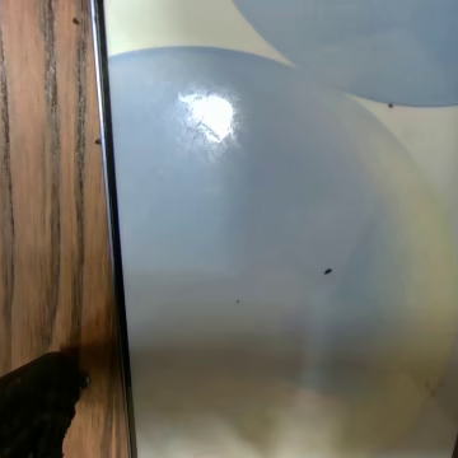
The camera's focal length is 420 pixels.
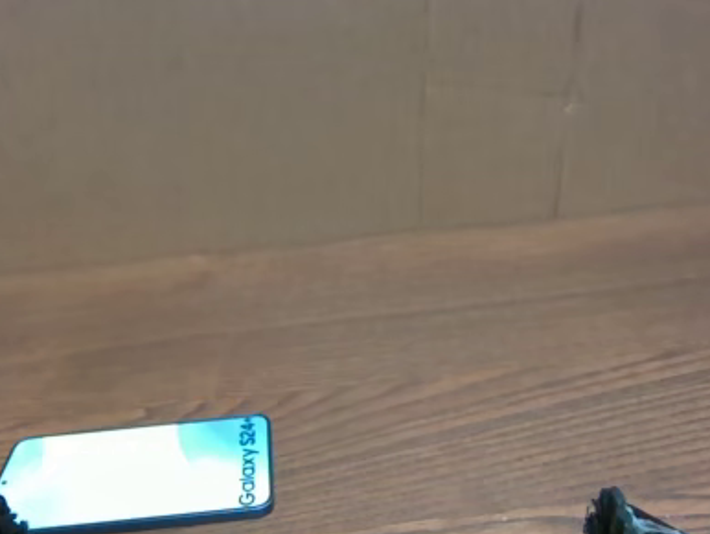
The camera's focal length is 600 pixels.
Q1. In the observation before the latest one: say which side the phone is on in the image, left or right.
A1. right

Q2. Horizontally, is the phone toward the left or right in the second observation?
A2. left

